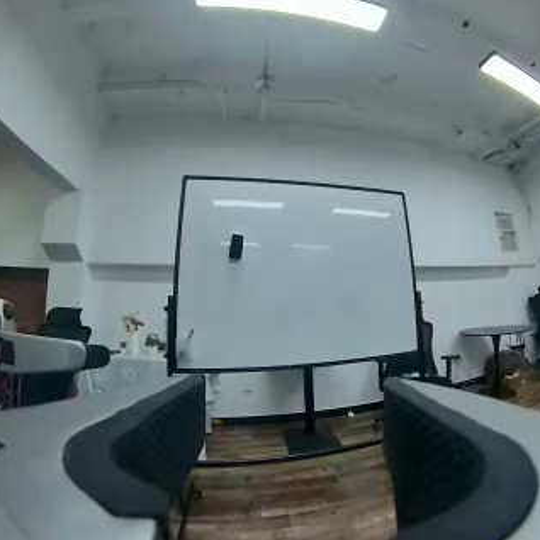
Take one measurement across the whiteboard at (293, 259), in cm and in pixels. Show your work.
Physical span: about 94.2 cm
Edge pixels: (292, 181), (296, 366)
Apparent span = sqrt((296 - 292)^2 + (366 - 181)^2) = 185 px
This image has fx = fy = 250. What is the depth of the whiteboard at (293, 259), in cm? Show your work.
Depth = focal length * physical span / apparent span = 250 * 94.2 / 185 = 127.3 cm
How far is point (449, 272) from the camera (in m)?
2.888
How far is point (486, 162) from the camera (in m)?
3.368
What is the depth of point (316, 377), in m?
2.432
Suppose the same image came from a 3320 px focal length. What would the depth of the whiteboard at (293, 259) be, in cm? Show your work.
Depth = focal length * physical span / apparent span = 3320 * 94.2 / 185 = 1690.5 cm
